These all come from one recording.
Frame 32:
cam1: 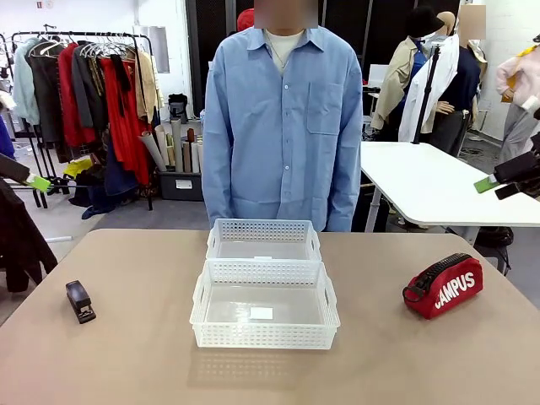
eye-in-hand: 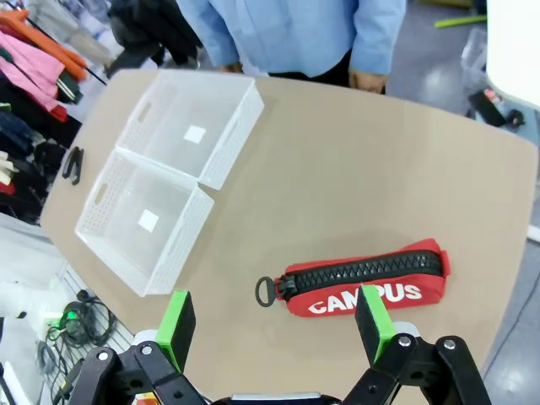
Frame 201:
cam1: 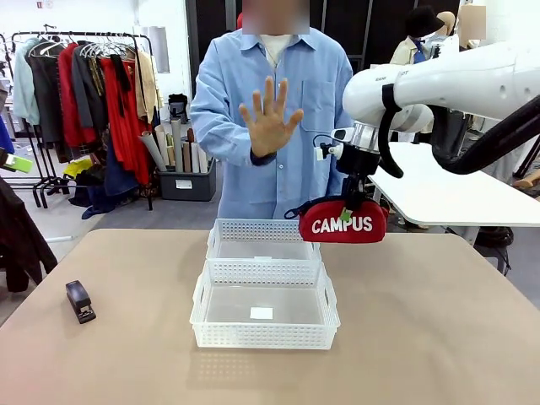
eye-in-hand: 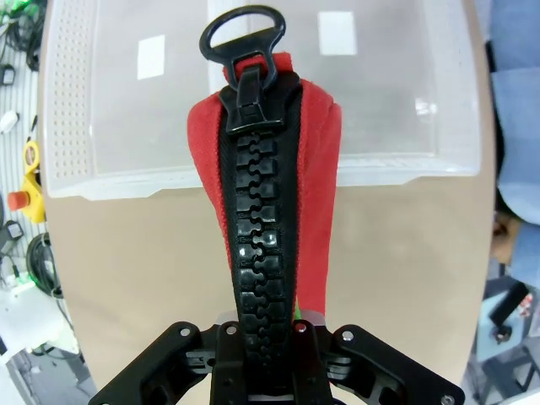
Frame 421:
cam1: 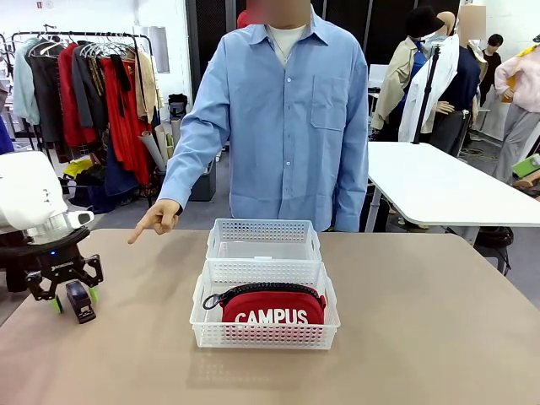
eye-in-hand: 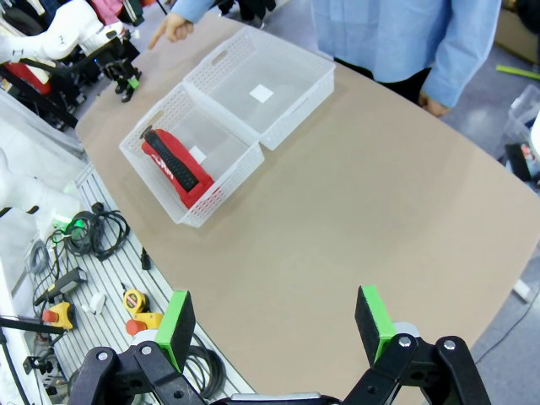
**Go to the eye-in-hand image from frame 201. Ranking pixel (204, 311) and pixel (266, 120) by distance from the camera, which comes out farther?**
That would be pixel (204, 311).

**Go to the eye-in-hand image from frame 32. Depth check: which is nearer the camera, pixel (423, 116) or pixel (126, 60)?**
Closer: pixel (423, 116)

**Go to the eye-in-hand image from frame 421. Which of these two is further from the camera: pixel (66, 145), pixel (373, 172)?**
Pixel (66, 145) is more distant.

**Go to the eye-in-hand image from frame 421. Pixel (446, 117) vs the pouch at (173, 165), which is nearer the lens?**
The pouch at (173, 165), I think.

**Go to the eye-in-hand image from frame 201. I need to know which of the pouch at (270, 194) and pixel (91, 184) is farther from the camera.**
My answer is pixel (91, 184).

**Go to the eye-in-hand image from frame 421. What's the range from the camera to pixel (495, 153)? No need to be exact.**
Depth: 130 cm.

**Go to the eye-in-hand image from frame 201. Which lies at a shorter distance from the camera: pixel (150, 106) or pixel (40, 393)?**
It's pixel (150, 106).

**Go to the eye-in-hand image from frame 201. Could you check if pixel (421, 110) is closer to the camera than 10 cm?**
no

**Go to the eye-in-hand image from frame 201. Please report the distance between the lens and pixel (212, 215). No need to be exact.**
Approximately 33 cm.

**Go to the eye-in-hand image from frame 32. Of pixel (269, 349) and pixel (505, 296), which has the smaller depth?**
The closer one is pixel (505, 296).

